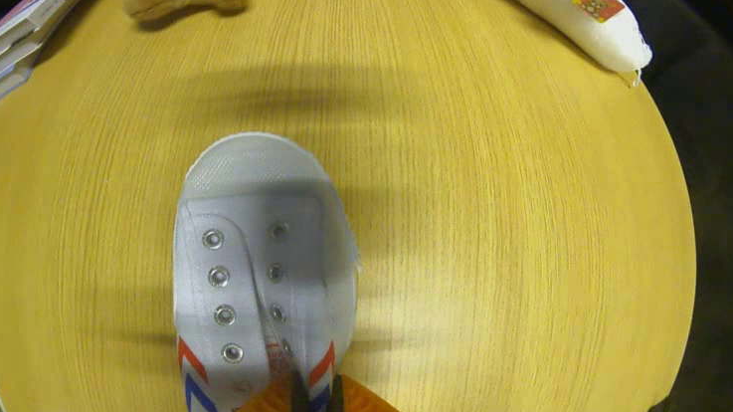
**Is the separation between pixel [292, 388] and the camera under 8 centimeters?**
nope

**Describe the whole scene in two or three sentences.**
A white shoe with red and blue stripes sits on a rounded, yellowish wood-grain table, with orange gripper tips at the bottom edge. A brown object, part of a white item with a colourful label, and what looks like a stack of flat items are partly visible along the top. The area beyond the table on the right is dark.

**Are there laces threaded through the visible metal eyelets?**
No, the visible eyelets are empty, with no laces threaded through them.

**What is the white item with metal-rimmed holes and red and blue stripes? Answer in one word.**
Shoe

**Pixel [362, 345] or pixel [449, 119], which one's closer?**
pixel [362, 345]

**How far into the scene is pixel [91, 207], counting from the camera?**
16.3 centimeters

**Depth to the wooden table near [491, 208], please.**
17.4 centimeters

